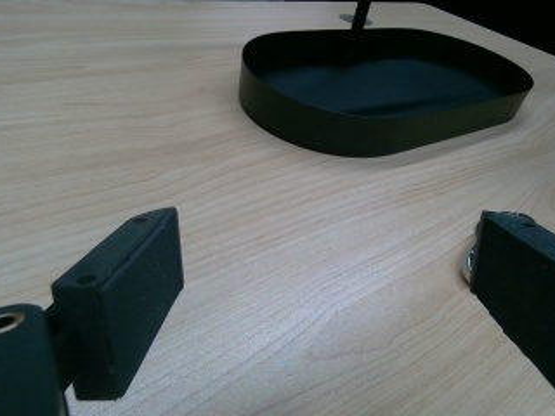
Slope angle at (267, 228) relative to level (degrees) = 0
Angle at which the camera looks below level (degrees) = 41
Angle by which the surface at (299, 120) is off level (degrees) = 88
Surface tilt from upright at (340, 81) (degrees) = 88
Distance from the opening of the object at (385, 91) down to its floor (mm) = 29
